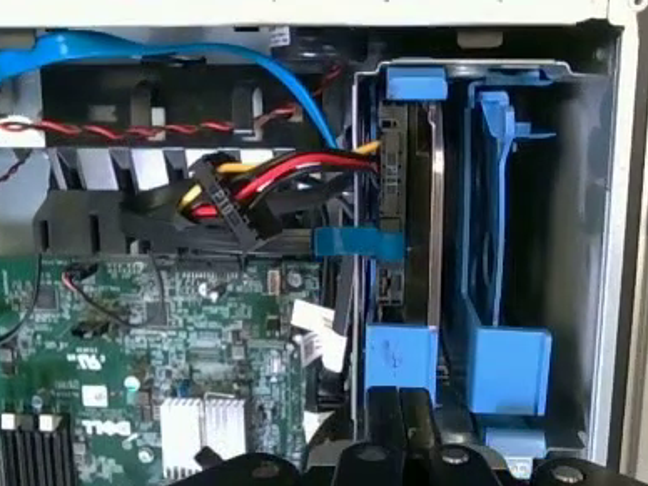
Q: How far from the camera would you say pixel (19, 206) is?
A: around 35.5 cm
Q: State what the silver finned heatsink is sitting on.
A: The silver finned heatsink is on the green circuit board.
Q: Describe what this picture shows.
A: It shows the inside of an open computer case, with a green circuit board, bundled cables and a metal bay holding blue plastic brackets, while dark gripper fingers reach in from the bottom edge.
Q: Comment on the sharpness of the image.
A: The image is somewhat soft, with fine details and small print looking blurry.
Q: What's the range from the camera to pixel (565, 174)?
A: around 21.9 cm
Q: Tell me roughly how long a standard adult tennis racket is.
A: A standard adult tennis racket is about 69 centimetres (27 inches) long.
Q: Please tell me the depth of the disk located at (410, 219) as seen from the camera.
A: around 19.2 cm
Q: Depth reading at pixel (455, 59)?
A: around 18.2 cm
